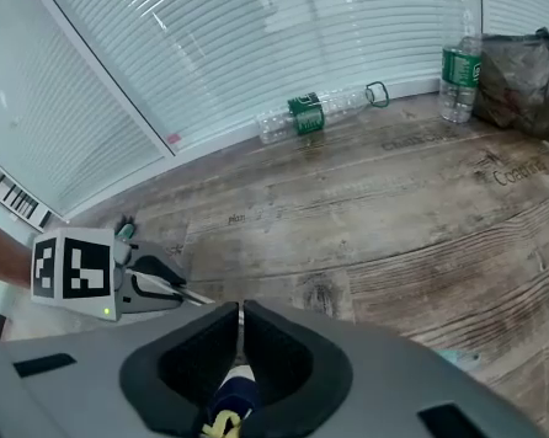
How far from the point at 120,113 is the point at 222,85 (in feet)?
1.227

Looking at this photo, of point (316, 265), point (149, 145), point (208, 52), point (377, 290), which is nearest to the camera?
point (377, 290)

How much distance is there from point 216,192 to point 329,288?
0.342 metres

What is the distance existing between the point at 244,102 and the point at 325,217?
1.349ft

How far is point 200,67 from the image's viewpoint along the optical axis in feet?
1.267

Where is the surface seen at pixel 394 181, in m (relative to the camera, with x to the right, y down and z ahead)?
(0.227, -0.068, 0.325)

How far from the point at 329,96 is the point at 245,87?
0.761ft

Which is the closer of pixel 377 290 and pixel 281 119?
pixel 377 290

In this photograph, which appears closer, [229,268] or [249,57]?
[229,268]

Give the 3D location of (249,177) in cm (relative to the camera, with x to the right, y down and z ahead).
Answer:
(-6.1, -10.1, 44.4)

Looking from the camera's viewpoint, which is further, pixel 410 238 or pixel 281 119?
pixel 281 119

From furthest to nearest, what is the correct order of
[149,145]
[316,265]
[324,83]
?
1. [149,145]
2. [324,83]
3. [316,265]

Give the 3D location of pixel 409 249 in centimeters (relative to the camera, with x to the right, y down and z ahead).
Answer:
(20.4, 4.6, 25.6)

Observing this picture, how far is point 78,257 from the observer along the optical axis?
11.3 cm

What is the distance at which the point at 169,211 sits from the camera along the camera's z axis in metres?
0.476

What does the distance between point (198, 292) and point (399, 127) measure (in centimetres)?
57.9

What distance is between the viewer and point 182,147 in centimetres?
56.7

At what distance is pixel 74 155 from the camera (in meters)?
0.506

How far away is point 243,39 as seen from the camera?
0.347m

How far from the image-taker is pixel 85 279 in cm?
11.6

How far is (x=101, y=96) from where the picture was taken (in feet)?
1.226

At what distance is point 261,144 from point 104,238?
0.457 metres

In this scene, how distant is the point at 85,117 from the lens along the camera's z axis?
0.405 meters
